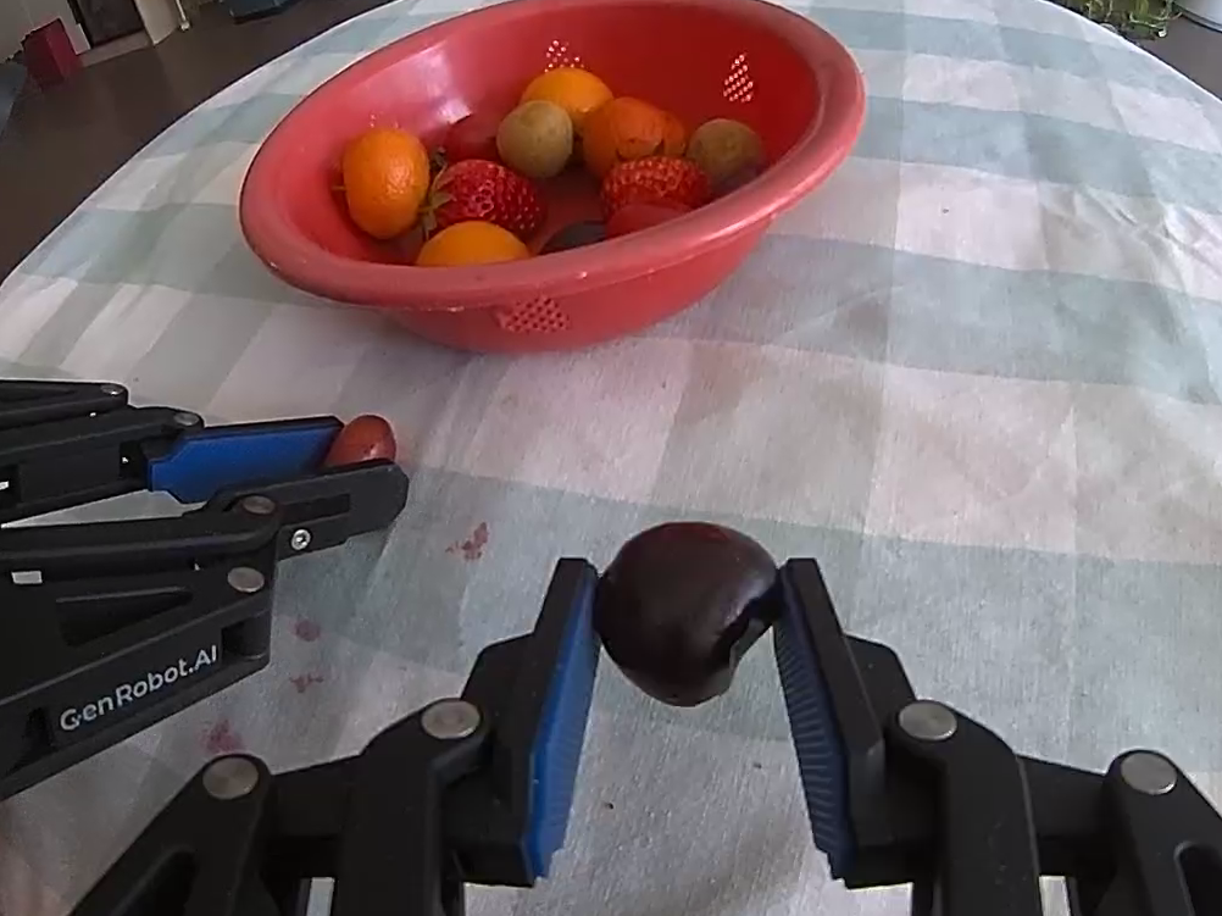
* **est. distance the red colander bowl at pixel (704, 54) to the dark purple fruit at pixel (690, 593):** 22 cm
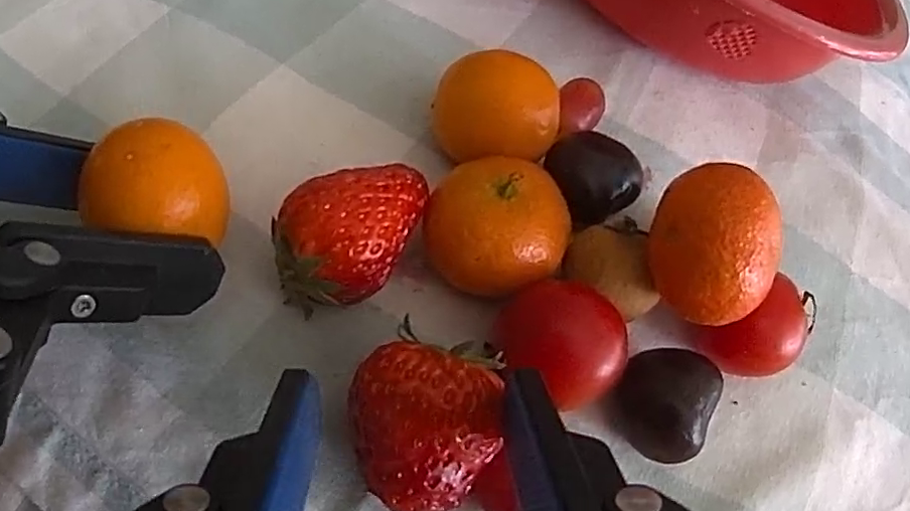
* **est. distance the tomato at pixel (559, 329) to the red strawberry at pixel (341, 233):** 5 cm
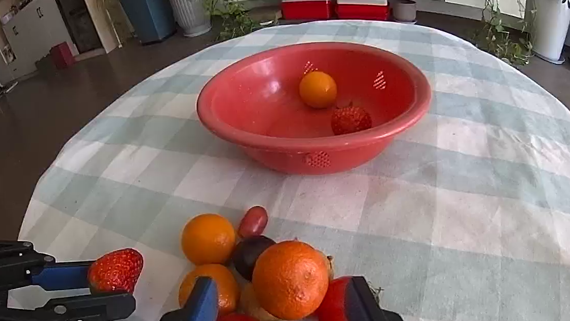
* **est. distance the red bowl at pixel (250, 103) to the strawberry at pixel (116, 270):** 21 cm
